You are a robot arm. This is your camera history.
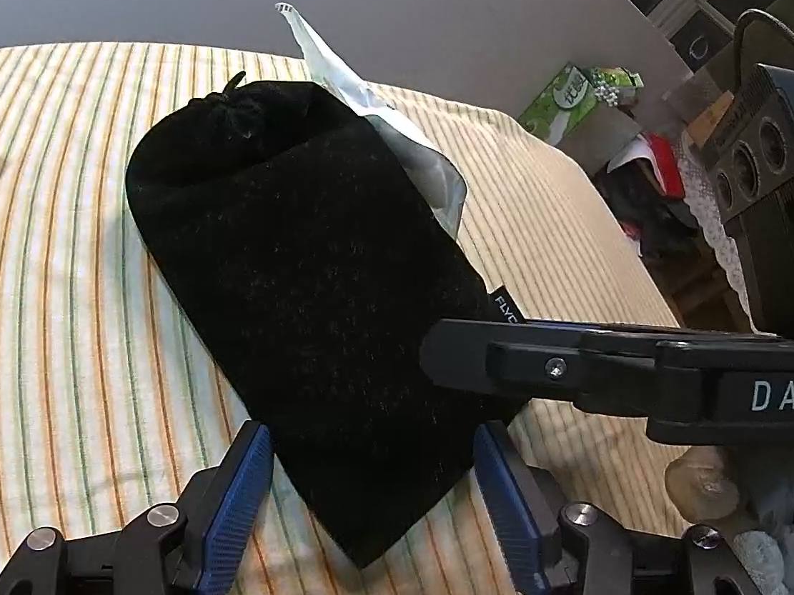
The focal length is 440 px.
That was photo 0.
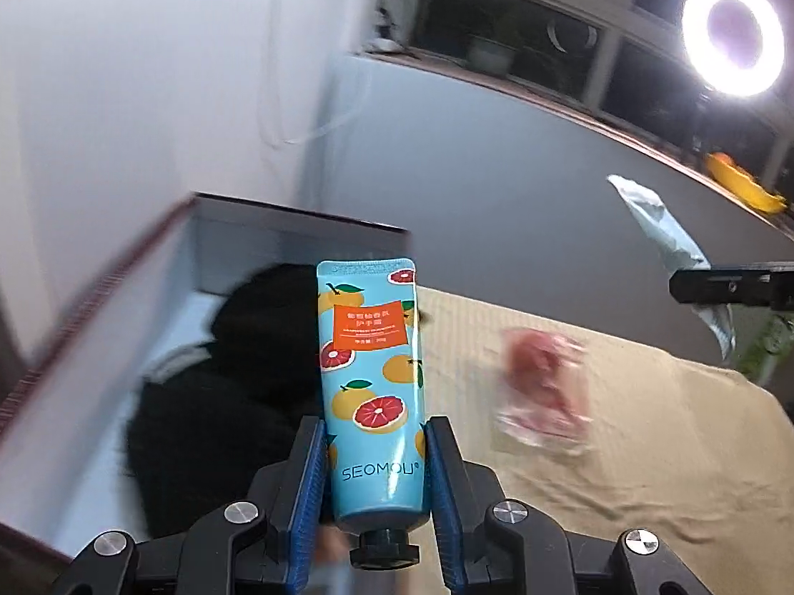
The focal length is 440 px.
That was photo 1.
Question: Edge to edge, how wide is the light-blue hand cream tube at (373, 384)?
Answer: 27 mm.

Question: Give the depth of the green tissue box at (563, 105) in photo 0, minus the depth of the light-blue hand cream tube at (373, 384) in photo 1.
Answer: 583 mm.

